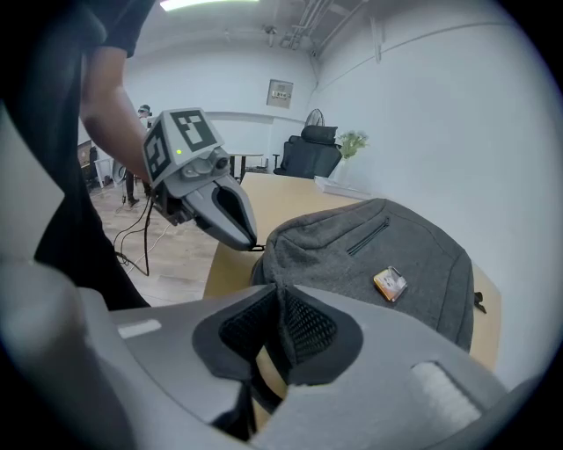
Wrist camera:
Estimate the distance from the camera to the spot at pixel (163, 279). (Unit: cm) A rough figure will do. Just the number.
72
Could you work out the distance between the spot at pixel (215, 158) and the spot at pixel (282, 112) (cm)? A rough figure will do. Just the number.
286
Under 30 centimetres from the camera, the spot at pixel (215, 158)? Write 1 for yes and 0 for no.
1
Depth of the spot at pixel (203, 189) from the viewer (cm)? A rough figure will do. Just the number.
15
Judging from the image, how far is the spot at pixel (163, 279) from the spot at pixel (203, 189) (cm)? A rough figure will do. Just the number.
106
